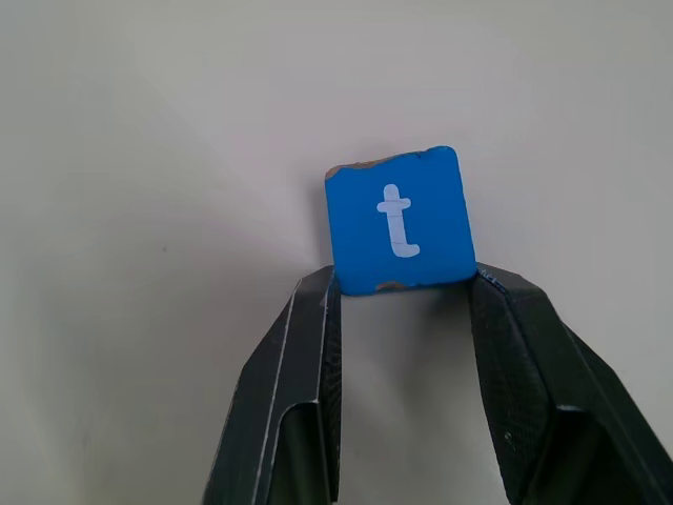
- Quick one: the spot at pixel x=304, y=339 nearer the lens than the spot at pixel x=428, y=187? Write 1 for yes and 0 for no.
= 1
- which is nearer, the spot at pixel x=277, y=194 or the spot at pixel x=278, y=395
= spot at pixel x=278, y=395
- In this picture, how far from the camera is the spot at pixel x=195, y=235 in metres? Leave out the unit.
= 0.107
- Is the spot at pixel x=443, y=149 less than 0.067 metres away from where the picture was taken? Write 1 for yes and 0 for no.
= 0
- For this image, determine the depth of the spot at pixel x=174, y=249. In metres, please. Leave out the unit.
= 0.107
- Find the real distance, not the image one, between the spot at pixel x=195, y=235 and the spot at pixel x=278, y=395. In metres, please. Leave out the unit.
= 0.059
